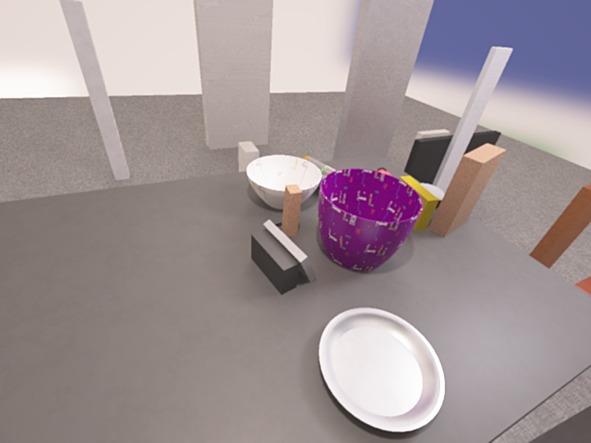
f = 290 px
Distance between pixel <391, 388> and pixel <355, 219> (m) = 0.25
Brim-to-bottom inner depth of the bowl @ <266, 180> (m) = 0.08
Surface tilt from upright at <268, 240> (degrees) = 90
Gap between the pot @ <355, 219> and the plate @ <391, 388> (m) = 0.09
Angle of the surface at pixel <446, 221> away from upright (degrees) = 0
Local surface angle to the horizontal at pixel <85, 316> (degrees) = 0
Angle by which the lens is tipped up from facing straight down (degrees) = 53
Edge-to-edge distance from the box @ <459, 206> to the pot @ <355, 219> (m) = 0.12
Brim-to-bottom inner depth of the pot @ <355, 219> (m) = 0.14
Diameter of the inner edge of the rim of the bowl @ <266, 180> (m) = 0.18
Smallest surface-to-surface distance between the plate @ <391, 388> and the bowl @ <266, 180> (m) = 0.29
